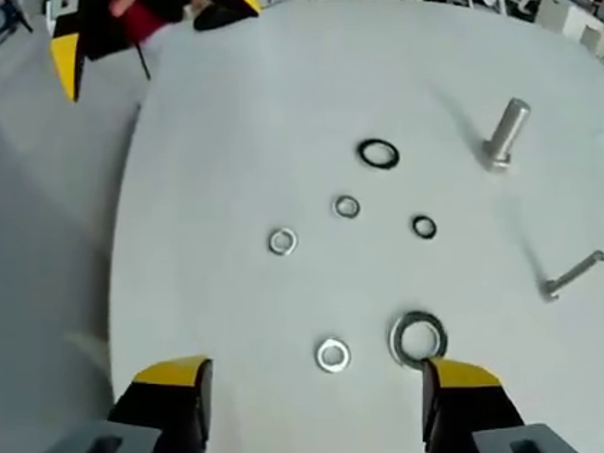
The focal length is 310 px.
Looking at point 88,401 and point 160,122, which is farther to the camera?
point 160,122

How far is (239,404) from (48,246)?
0.582ft

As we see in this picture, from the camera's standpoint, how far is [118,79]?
0.914 ft

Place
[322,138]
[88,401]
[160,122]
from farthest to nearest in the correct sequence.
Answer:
[160,122], [322,138], [88,401]

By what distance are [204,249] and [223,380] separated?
0.082 metres

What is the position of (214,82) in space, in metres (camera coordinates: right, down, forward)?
(-0.094, -0.155, 0.294)

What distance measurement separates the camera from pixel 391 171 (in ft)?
0.708

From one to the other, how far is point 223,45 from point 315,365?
393 millimetres

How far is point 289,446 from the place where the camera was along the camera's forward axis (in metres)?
0.125

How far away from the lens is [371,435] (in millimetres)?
126

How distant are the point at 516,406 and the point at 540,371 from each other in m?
0.028

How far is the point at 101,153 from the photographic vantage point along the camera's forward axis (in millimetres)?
237

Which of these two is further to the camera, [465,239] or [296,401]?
[465,239]

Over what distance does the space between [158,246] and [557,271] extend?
0.941 ft

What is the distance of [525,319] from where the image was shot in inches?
5.93

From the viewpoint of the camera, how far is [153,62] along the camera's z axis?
1.131ft

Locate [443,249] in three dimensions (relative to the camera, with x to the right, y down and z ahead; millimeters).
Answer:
(91, 15, 181)

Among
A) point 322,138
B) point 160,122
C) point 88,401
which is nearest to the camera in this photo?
point 88,401

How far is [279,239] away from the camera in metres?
0.189

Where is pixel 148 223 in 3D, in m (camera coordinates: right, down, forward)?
(-0.110, -0.002, 0.200)

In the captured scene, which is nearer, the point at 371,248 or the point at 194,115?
the point at 371,248

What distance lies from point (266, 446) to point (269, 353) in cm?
5.2

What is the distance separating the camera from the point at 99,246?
0.195 metres
